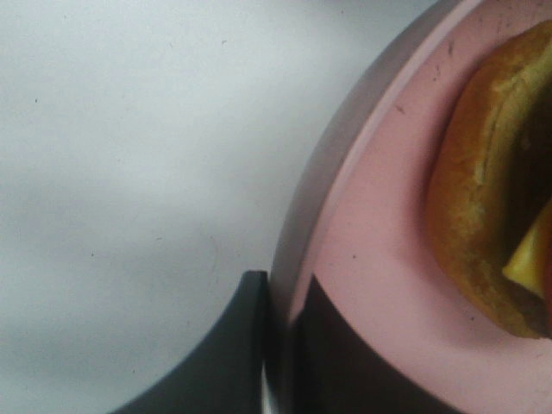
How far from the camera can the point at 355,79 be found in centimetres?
24.7

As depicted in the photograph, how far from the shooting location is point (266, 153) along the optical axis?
23.5 cm

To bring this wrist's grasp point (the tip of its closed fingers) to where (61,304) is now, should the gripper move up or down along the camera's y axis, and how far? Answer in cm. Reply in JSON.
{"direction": "down", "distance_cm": 2.4}

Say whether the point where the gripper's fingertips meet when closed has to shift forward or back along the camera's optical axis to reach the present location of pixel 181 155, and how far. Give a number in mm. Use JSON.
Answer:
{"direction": "forward", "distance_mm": 95}

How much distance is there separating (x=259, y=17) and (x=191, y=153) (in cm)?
7.6

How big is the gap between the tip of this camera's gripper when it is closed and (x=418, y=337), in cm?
4.7

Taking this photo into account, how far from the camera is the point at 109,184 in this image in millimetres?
205

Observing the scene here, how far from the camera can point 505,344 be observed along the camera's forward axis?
146 mm

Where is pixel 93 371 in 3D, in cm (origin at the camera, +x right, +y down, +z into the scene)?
(-9.4, 9.3, 22.4)

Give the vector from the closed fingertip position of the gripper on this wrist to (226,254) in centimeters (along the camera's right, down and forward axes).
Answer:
(-2.8, 0.4, 11.9)

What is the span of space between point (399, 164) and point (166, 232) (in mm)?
142

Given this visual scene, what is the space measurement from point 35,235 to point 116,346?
0.237ft

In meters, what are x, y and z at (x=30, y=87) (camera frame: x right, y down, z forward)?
(-0.103, -0.043, 0.183)

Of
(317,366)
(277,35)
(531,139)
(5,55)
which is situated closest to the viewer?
(317,366)

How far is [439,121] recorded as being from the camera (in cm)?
11.9

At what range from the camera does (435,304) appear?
0.133m

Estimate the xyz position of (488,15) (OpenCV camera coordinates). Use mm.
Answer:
(53, -44, 108)

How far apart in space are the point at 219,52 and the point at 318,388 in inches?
7.02

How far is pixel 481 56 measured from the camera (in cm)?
11.6

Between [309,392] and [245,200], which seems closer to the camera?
[309,392]

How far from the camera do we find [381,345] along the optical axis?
127 millimetres

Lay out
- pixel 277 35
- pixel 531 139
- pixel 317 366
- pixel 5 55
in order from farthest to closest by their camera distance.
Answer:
pixel 277 35 > pixel 5 55 > pixel 531 139 > pixel 317 366

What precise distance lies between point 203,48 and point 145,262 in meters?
0.111

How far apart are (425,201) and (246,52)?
0.131m

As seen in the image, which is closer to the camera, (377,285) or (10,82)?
(377,285)

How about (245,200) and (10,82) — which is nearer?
(10,82)

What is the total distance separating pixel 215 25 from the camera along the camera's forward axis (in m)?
0.207
